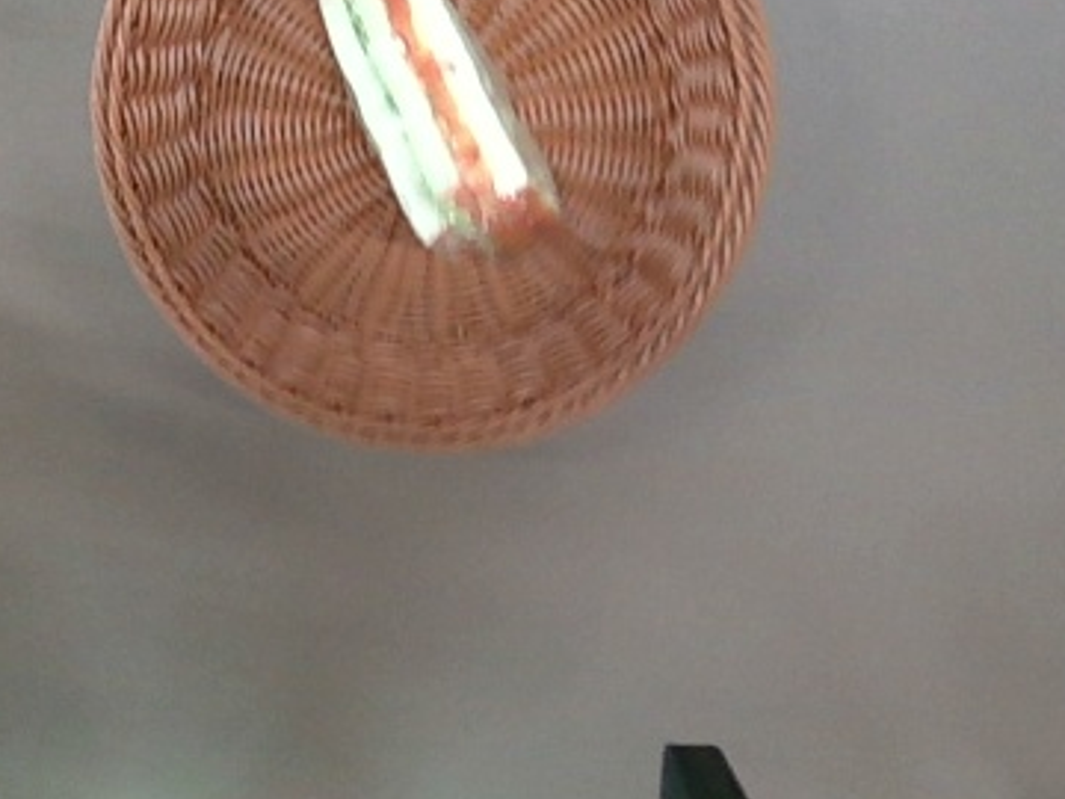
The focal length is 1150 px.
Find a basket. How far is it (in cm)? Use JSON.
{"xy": [205, 232], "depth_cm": 54.6}
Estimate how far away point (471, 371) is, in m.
0.556
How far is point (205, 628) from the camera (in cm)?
64.3
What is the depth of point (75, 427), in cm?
60.7
